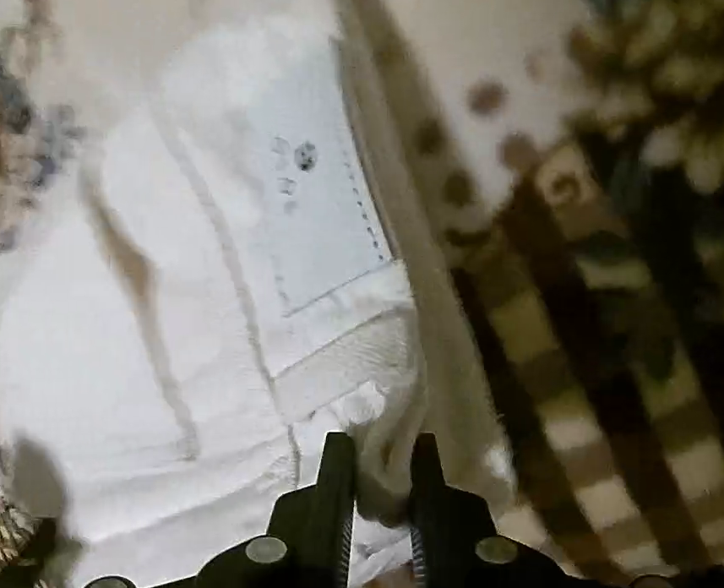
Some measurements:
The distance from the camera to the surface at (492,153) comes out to 151 millimetres.
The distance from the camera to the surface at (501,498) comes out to 155 millimetres.
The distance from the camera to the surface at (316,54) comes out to 165 millimetres.
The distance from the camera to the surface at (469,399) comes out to 153 millimetres.
